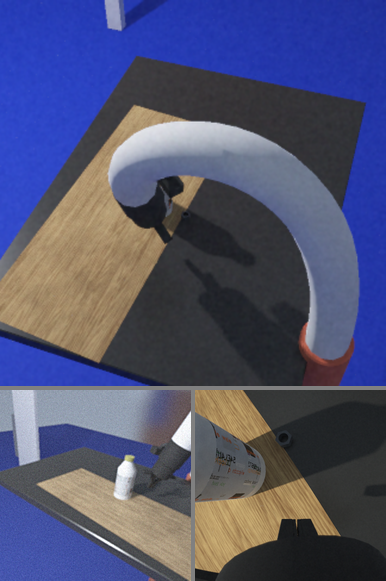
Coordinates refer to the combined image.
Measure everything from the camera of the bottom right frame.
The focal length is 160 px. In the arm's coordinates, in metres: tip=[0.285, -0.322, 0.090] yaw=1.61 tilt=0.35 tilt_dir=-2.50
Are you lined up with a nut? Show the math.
Nut: at (281, 435)
Going straight down, the gripper lands at: (303, 513)
Offset right in the image ≈ -0.024 m
Offset up in the image ≈ 0.084 m
Image right, in the arm's axes = (cos(yaw), sin(yaw)) = (cos(1.61), sin(1.61)) = (-0.039, 0.999)
Image up, in the arm's axes = (-sin(yaw), cos(yaw)) = (-0.999, -0.039)
Move = offset right × image right + offset up × image up = -0.024 × (-0.039, 0.999) + 0.084 × (-0.999, -0.039) = (-0.083, -0.027) m
Target = tip + move = (0.285, -0.322) + (-0.083, -0.027) = (0.202, -0.349) m
Length of the move = √((-0.083)² + (-0.027)²) = 0.087 m
Lined up (within 0.02 m)? 0.087 ≥ 0.02, so no
